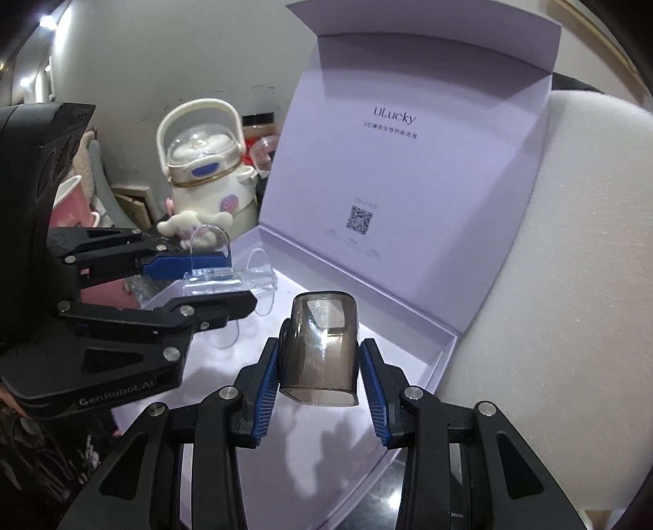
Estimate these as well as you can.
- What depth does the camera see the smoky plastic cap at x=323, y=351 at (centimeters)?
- roughly 9.4 cm
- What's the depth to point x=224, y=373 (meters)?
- roughly 0.203 m
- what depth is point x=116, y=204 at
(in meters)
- roughly 0.665 m
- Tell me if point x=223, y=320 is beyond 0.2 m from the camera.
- no
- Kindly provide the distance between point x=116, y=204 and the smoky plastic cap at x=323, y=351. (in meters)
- roughly 0.990 m
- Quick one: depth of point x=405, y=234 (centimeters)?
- roughly 17.5 cm
